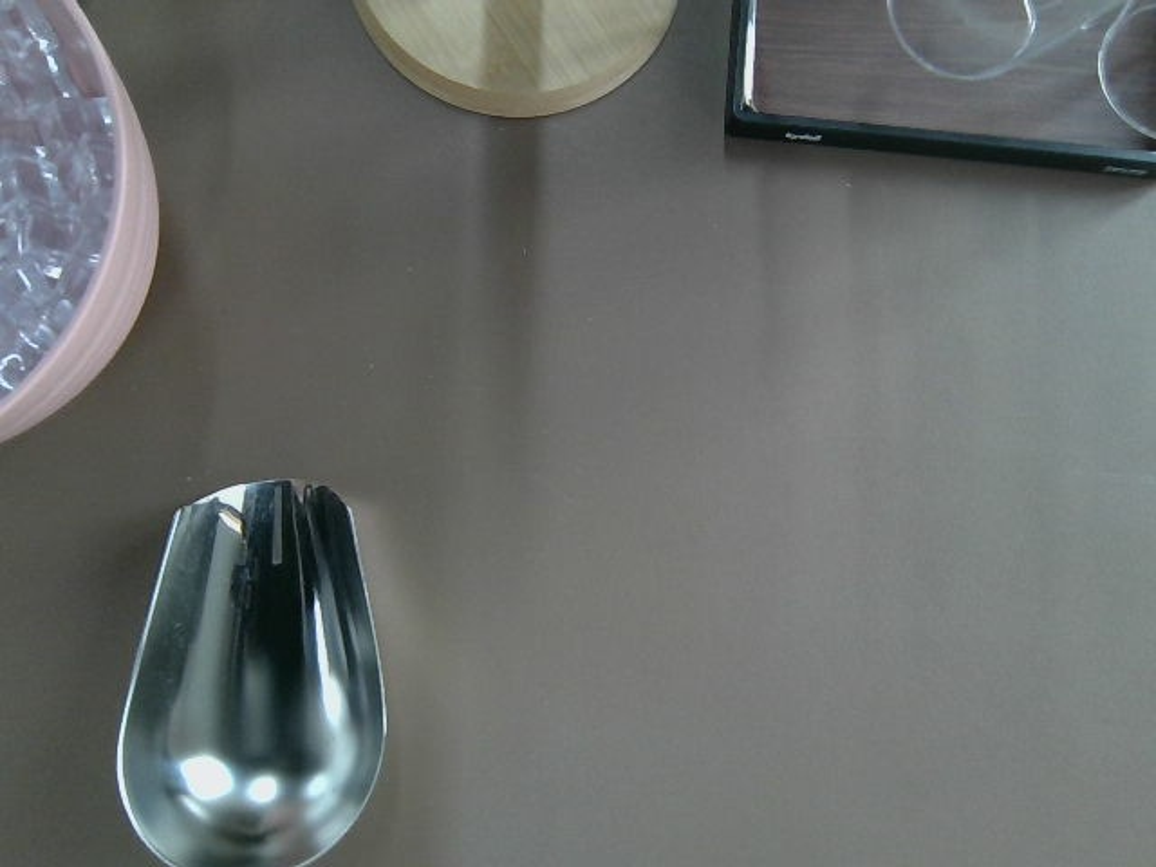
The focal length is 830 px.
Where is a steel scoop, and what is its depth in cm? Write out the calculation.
Location: (250, 748)
Endpoints: (134, 673), (380, 673)
Size in pixels = 380 − 134 = 246 px
Physical size ≈ 8.9 cm
Depth = focal length × physical size / size in pixels = 830 × 8.9 / 246 = 30.0 cm
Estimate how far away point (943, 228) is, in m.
0.368
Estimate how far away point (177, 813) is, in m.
0.299
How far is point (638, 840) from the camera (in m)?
0.339
